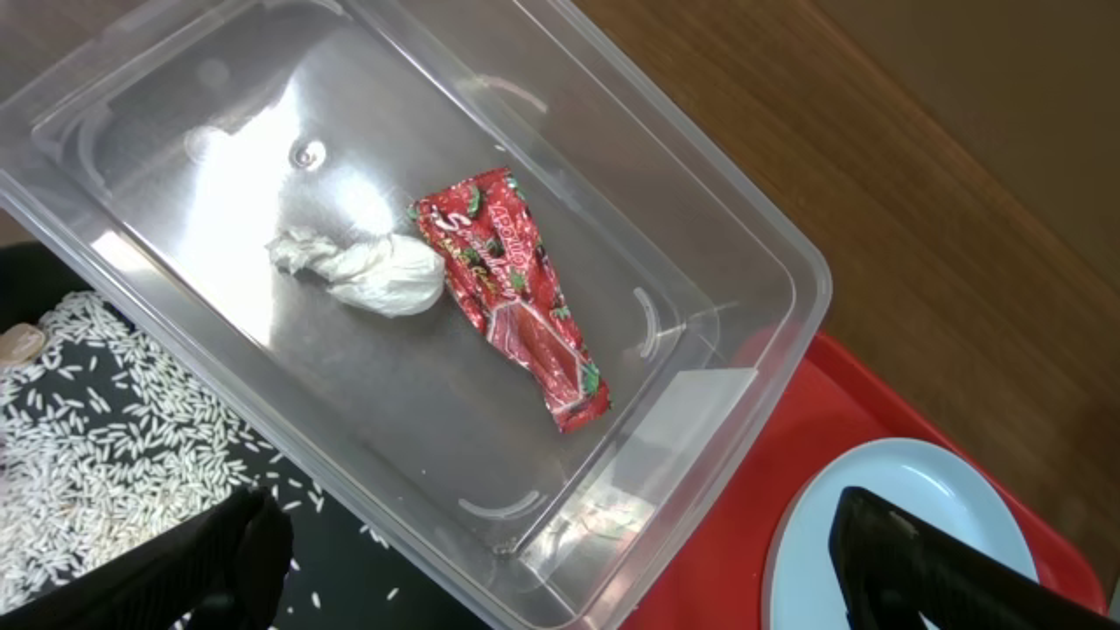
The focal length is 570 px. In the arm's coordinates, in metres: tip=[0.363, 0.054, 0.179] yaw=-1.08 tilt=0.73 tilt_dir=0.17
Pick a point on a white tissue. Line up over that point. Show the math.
White tissue: pixel (382, 273)
Spot straight below the gripper: (451, 473)
Gap right in the picture ≈ -0.037 m
Gap up in the picture ≈ 0.084 m
Picture right, in the arm's axes = (cos(yaw), sin(yaw)) = (cos(-1.08), sin(-1.08)) = (0.471, -0.882)
Picture up, in the arm's axes = (-sin(yaw), cos(yaw)) = (0.882, 0.471)
Move = gap right × picture right + gap up × picture up = -0.037 × (0.471, -0.882) + 0.084 × (0.882, 0.471) = (0.057, 0.072) m
Target = tip + move = (0.363, 0.054) + (0.057, 0.072) = (0.420, 0.126) m
Length of the move = √(0.057² + 0.072²) = 0.092 m
Lined up before the move (within 0.02 m)? 0.092 ≥ 0.02, so no
